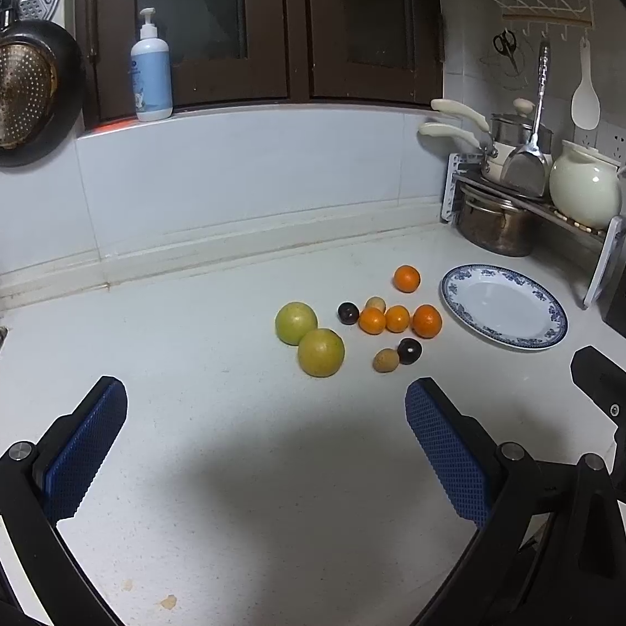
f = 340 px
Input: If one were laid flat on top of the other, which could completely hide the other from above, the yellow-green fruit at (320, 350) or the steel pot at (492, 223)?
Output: the steel pot
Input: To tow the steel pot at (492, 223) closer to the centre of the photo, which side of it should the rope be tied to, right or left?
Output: left
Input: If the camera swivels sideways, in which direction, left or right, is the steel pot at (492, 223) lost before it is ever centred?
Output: left
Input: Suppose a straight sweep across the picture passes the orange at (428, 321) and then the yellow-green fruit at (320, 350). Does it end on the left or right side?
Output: left
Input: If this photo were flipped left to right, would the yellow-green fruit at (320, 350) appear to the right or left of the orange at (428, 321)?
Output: right
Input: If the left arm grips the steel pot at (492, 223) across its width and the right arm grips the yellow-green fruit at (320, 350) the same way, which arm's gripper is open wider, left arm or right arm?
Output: left arm
